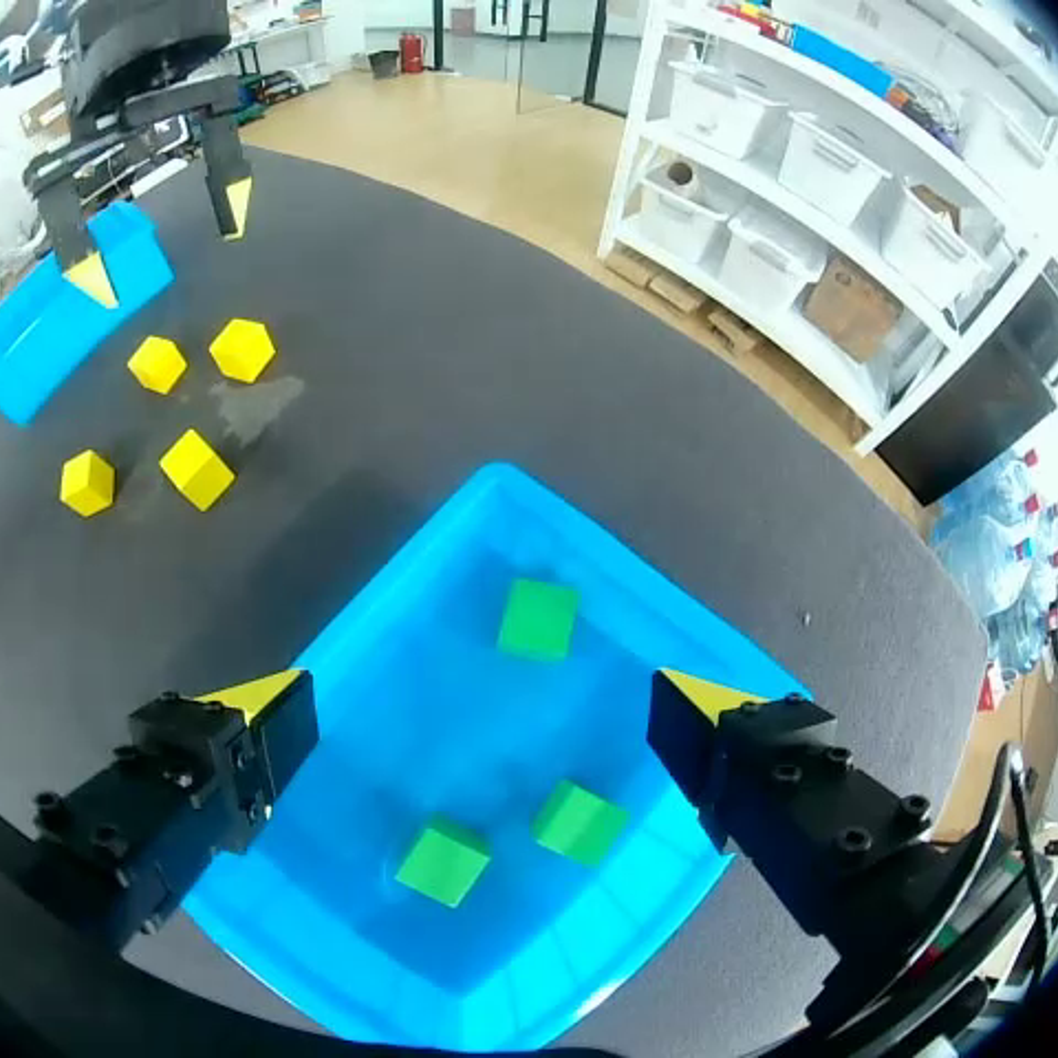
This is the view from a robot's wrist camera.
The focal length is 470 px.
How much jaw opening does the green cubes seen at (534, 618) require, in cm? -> around 3.1 cm
